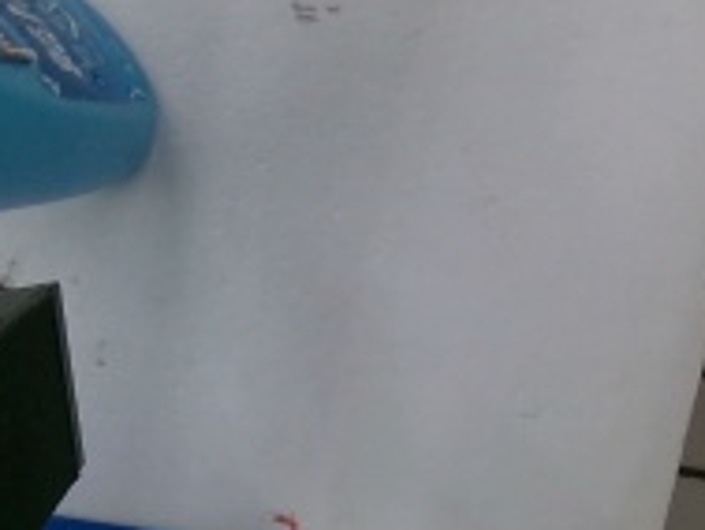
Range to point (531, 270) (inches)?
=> 11.5 in.
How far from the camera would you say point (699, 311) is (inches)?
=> 11.6 in.
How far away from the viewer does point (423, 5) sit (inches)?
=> 10.9 in.
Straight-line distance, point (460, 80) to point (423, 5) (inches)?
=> 1.1 in.
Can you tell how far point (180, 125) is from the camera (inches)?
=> 11.3 in.
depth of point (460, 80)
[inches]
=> 11.1 in.
